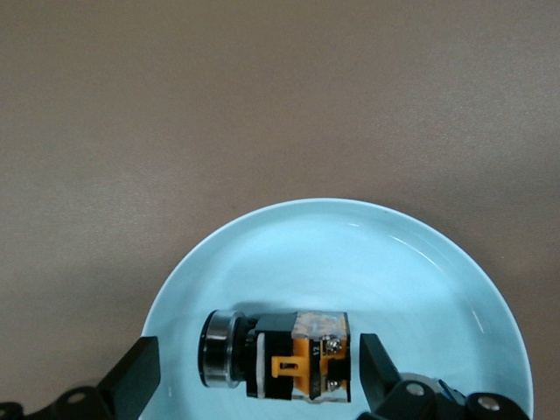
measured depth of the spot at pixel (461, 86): 17.0 cm
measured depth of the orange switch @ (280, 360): 14.3 cm
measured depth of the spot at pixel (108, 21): 18.8 cm
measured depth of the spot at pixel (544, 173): 16.6 cm
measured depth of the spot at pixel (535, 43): 16.6 cm
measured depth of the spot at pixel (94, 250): 19.1 cm
